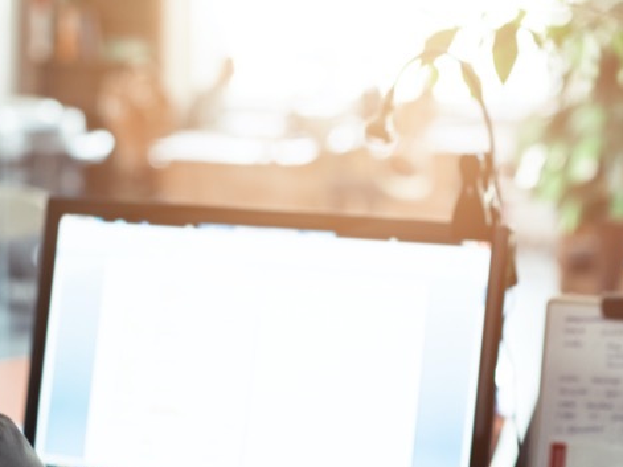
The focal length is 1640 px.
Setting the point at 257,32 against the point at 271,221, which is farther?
the point at 257,32

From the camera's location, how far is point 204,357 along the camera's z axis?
1797 mm

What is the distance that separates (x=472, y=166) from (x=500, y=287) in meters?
0.20

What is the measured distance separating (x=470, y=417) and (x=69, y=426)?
0.45m

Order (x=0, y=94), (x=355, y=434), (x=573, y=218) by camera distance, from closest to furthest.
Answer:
(x=355, y=434), (x=573, y=218), (x=0, y=94)

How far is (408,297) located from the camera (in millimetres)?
1759

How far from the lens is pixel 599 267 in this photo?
217 inches

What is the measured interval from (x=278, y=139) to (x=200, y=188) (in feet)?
4.17

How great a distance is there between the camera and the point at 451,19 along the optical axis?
75.6 inches

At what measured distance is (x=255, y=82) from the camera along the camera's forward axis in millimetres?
12028

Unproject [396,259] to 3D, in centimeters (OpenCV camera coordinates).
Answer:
(9, 3, 177)

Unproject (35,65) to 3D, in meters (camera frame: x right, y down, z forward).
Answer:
(-1.95, -1.19, 11.50)

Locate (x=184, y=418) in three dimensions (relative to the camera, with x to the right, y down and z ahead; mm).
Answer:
(-140, 204, 1799)

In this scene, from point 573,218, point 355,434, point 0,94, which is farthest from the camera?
point 0,94

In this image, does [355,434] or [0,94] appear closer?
[355,434]

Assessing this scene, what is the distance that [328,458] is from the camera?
1.76 m

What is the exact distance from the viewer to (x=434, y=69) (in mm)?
1854

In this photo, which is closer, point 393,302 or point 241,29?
point 393,302

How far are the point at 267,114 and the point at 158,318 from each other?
10.1 m

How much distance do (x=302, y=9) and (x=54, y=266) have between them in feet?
33.6

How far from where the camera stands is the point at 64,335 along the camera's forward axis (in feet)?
6.04

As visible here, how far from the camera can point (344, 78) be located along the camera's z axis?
11.8 m

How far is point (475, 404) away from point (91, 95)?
9.93 metres
